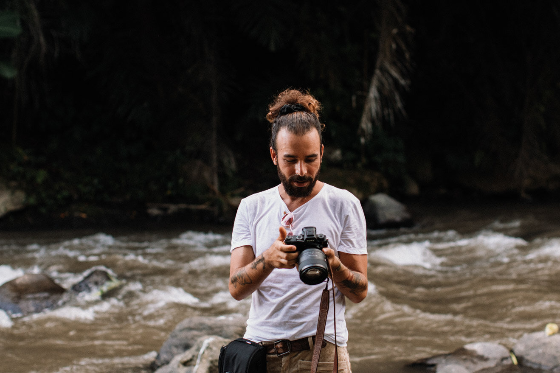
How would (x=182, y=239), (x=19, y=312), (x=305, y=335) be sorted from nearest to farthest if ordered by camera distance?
(x=305, y=335) < (x=19, y=312) < (x=182, y=239)

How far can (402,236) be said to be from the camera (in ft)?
28.7

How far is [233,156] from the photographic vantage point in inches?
386

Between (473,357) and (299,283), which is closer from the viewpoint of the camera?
(299,283)

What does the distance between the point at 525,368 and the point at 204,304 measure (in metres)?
3.01

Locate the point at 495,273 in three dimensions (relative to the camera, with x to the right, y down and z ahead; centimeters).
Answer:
(244, 99, 664)

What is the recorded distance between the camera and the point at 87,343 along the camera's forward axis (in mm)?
4795

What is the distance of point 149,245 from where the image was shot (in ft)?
26.9

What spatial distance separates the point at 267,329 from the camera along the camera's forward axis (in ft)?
6.24

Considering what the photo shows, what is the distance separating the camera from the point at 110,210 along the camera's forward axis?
9888 millimetres

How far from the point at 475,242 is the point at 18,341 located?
19.2 ft

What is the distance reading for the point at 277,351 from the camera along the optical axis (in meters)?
1.88

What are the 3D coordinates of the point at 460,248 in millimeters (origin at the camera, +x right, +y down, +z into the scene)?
(2438, 841, 7889)

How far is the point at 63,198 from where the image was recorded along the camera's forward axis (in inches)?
382

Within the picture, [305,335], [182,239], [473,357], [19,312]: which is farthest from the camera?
[182,239]

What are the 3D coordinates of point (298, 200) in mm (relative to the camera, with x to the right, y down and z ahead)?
(62, 44, 1927)

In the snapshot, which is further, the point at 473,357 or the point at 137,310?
the point at 137,310

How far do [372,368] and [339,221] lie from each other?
2635 mm

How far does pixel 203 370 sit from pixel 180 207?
6.31 m

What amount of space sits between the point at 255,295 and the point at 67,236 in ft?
24.3

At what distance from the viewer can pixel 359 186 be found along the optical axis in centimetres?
1039

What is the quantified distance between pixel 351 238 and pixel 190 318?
2.92m
